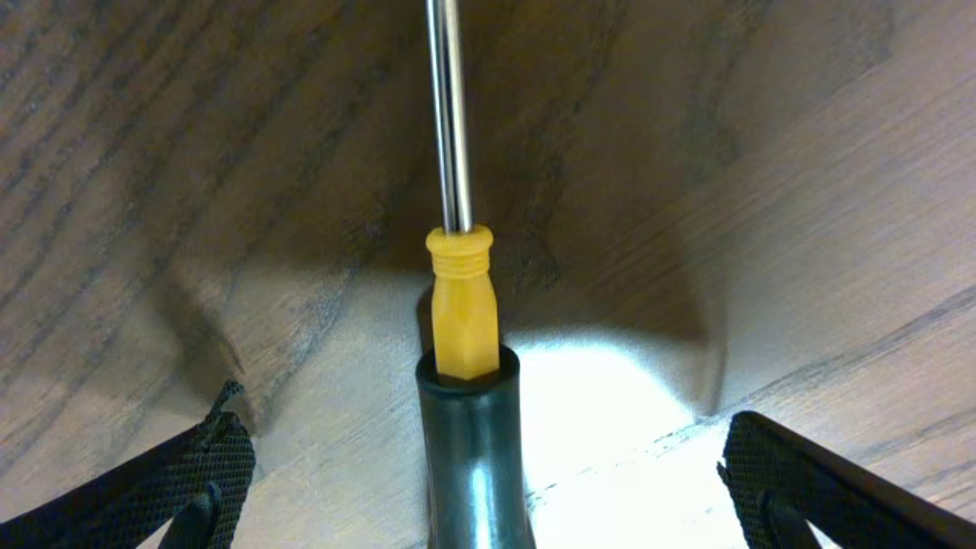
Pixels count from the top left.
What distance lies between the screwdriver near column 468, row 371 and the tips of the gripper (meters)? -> around 0.024 meters
